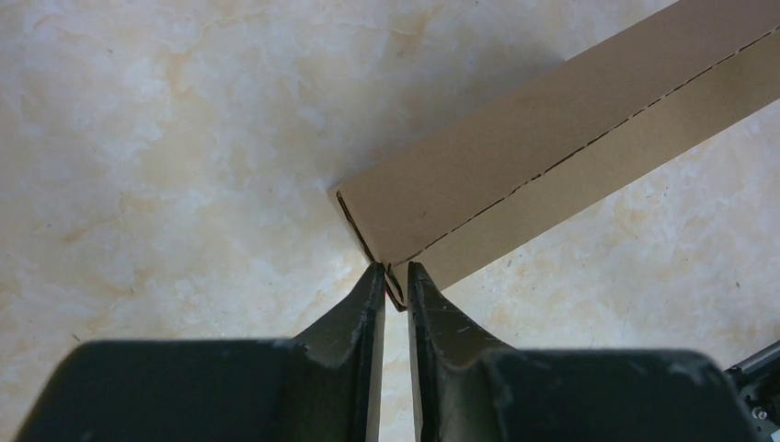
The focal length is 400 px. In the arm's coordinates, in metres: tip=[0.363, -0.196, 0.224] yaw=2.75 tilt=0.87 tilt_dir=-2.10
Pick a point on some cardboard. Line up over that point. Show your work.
Cardboard: pixel (448, 206)
Where the gripper would land: (358, 241)
Offset right in the image ≈ 0.026 m
Offset up in the image ≈ 0.025 m
Image right, in the arm's axes = (cos(yaw), sin(yaw)) = (cos(2.75), sin(2.75)) = (-0.924, 0.382)
Image up, in the arm's axes = (-sin(yaw), cos(yaw)) = (-0.382, -0.924)
Move = offset right · image right + offset up · image up = 0.026 · (-0.924, 0.382) + 0.025 · (-0.382, -0.924) = (-0.034, -0.013) m
Target = tip + move = (0.363, -0.196) + (-0.034, -0.013) = (0.329, -0.209) m
Length of the move = √((-0.034)² + (-0.013)²) = 0.036 m
Lined up before moving (within 0.02 m)? 0.036 ≥ 0.02, so no
